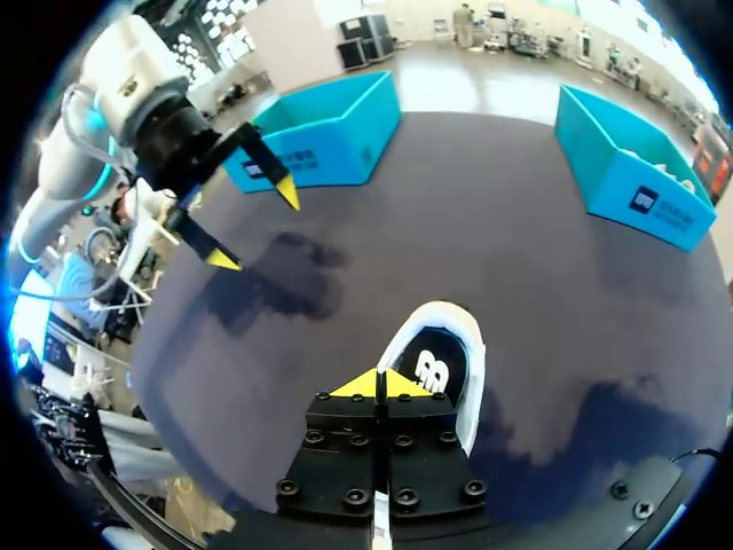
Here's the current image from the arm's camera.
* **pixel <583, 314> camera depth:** 0.231 m
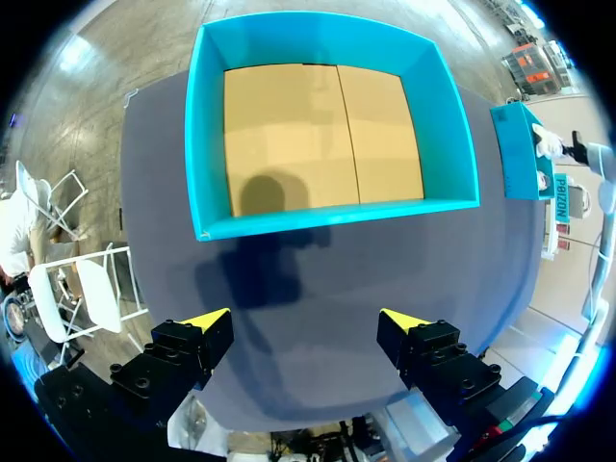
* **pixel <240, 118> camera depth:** 0.284 m
